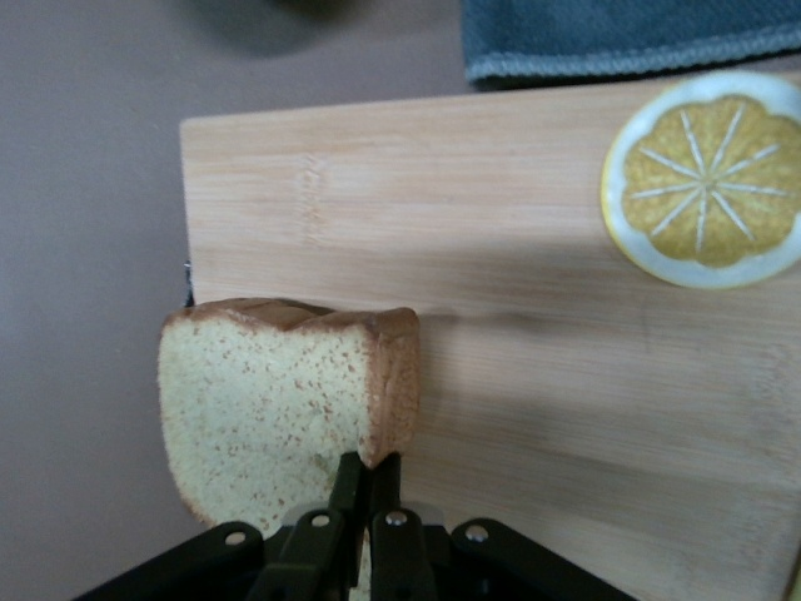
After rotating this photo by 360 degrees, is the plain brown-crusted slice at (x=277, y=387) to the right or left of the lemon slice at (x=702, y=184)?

Left

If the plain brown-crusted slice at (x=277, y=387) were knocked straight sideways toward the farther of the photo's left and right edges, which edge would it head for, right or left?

Right

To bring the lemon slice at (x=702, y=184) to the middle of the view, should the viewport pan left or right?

Right

